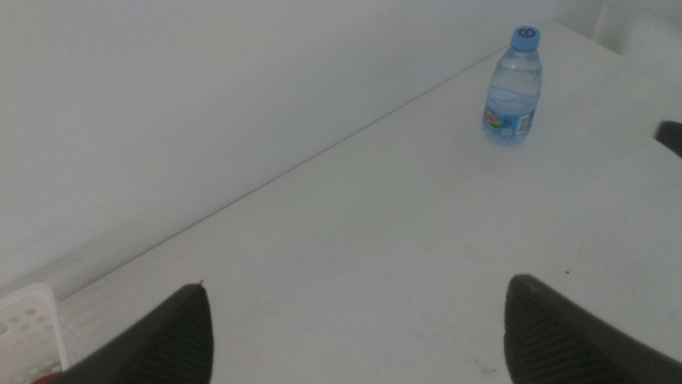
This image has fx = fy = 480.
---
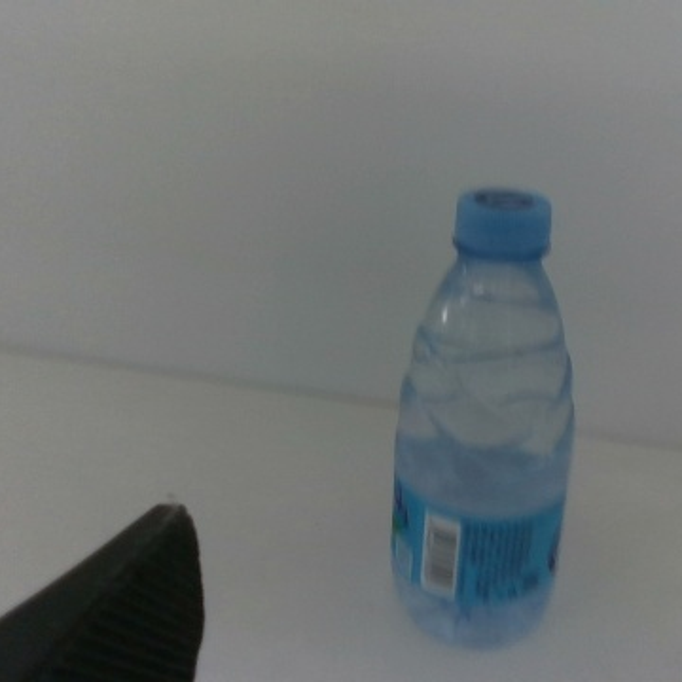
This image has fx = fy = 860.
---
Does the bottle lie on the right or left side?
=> right
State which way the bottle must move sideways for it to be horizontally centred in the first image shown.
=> left
